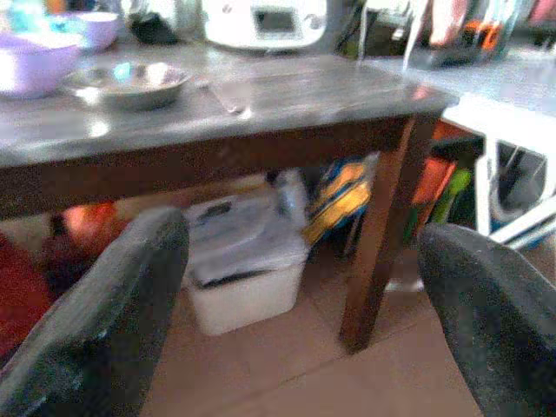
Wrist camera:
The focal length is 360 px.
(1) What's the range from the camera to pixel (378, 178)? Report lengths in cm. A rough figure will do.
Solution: 67cm
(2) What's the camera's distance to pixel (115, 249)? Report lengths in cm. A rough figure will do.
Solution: 7cm
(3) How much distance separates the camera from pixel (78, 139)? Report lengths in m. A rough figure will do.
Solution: 0.35m
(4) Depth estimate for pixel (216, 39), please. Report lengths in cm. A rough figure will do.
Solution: 81cm
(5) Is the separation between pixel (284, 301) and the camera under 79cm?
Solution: Nope
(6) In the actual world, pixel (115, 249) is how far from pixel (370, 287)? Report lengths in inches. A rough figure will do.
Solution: 31in
